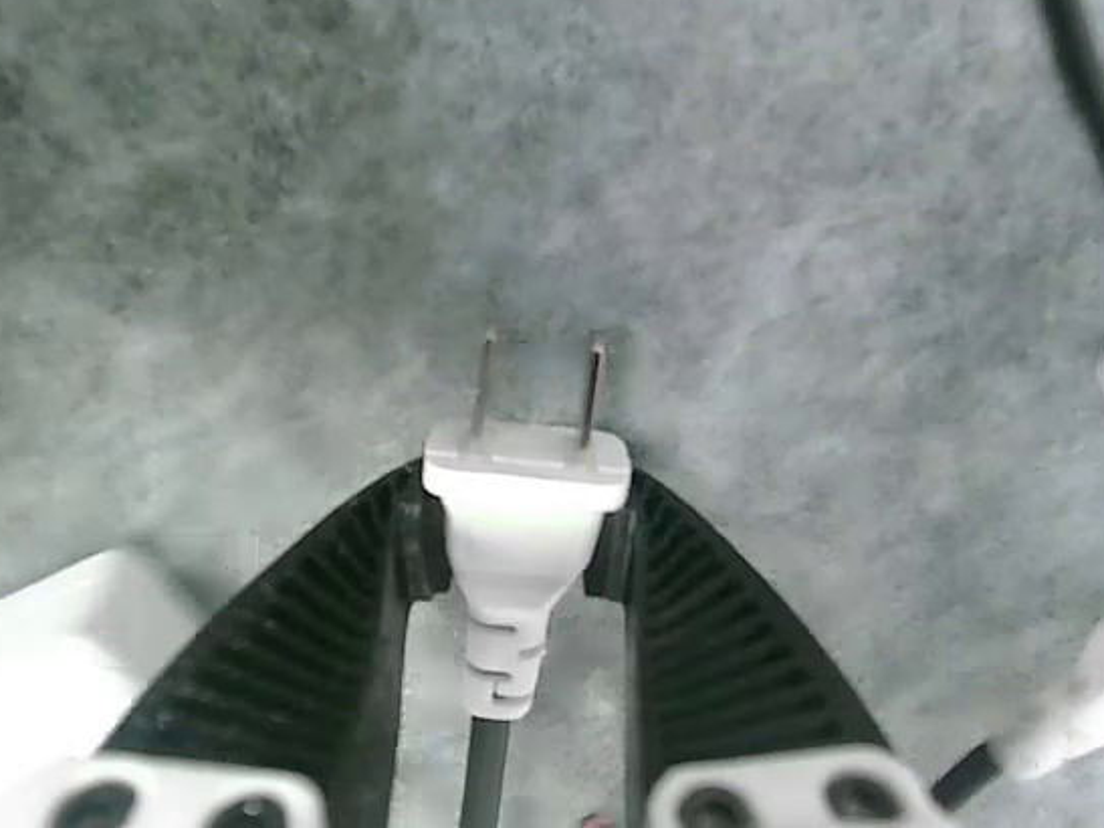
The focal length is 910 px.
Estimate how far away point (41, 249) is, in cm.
11.1
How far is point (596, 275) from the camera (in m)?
0.12
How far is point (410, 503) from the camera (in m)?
0.12
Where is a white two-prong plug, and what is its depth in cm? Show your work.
Pixel: (525, 493)
Edge pixels: (446, 537), (623, 504)
Size in pixels = √((623 - 446)² + (537 - 504)²) = 180 px
True size ≈ 2.3 cm
Depth = focal length · true size / size in pixels = 910 · 2.3 / 180 = 11.6 cm
